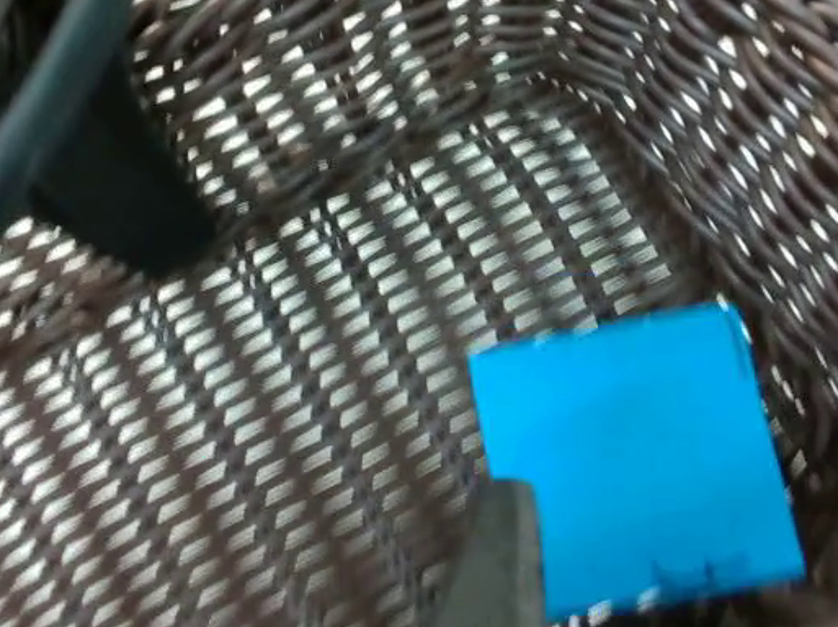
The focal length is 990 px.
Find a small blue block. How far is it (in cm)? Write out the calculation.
Position in the image: (631, 422)
Edges: (607, 326), (664, 603)
Apparent size = sqrt((664 - 607)**2 + (603 - 326)**2) = 283 px
Physical size ~ 4.8 cm
Depth = focal length * physical size / apparent size = 990 * 4.8 / 283 = 16.8 cm
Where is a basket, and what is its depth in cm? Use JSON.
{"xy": [503, 98], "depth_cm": 29.0}
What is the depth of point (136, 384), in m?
0.277
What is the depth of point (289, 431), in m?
0.270
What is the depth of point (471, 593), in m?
0.088
